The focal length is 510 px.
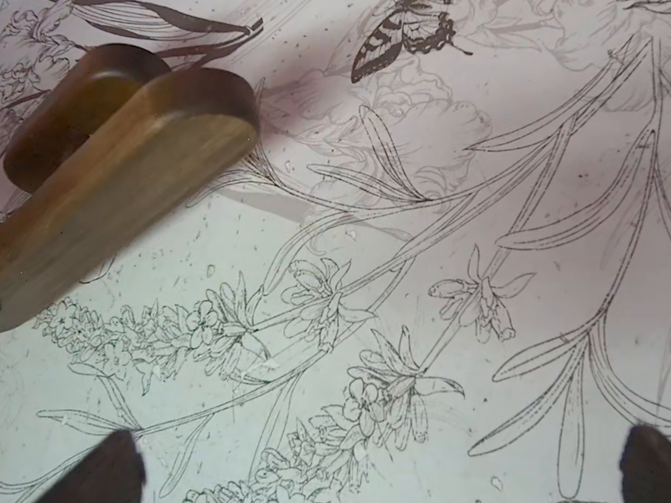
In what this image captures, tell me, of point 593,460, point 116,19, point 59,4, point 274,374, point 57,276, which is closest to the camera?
point 593,460

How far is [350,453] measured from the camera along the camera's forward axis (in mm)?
243

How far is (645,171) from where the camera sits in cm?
20.0

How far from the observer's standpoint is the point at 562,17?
222mm

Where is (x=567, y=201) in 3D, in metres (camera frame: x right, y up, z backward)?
(0.101, 0.021, -0.212)

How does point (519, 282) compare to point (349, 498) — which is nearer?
point (519, 282)

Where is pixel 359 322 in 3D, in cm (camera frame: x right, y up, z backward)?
(1.2, -3.0, -24.9)

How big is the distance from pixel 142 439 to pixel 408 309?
162mm

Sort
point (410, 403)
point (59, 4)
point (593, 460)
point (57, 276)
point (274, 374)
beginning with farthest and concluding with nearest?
point (59, 4) > point (57, 276) > point (274, 374) > point (410, 403) > point (593, 460)

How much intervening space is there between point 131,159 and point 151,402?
142 millimetres

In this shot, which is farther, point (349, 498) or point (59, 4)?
point (59, 4)

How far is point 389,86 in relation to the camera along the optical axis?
10.23 inches

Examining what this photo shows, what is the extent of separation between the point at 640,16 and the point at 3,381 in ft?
1.356

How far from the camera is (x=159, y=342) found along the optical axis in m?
0.303

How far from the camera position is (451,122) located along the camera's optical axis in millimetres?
241

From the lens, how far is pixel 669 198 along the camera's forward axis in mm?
194

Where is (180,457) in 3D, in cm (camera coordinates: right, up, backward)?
(-7.7, -9.5, -28.5)

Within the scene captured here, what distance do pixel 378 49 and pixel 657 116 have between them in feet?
0.464

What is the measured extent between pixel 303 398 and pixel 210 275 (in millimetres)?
84

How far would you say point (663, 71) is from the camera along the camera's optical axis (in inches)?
7.88

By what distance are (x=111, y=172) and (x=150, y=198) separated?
0.081 ft

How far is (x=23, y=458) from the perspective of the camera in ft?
1.100

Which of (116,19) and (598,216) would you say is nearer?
(598,216)
